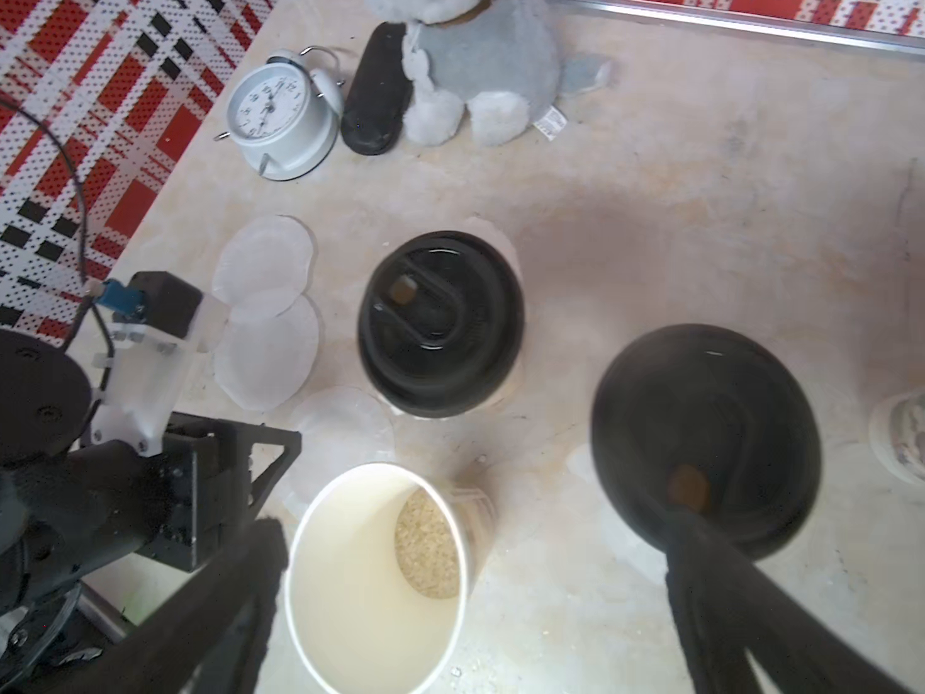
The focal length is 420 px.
Would choosing the black round plastic lid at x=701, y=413 be an error if the request was for whichever of the black round plastic lid and the cup is further right in the image?
Answer:
No.
If y increases upward from the bottom of the image, is the y of the plush dog minus the y of the black round plastic lid negative or positive?
Answer:
Positive.
If the gripper swept sideways toward the cup, which of its sides, left or right, would the gripper reach first, as seen from the camera?
Answer:
Right.
Sweeping right in the camera image, does the gripper travel toward or away from the black round plastic lid?
Answer:
Toward.
Suppose you skip the black round plastic lid except when it is farther from the camera than the plush dog. Do you skip the black round plastic lid?
Answer:
Yes.
With y pointing up, when moving the mouse from the black round plastic lid to the plush dog, is the vertical offset negative or positive?
Answer:
Positive.
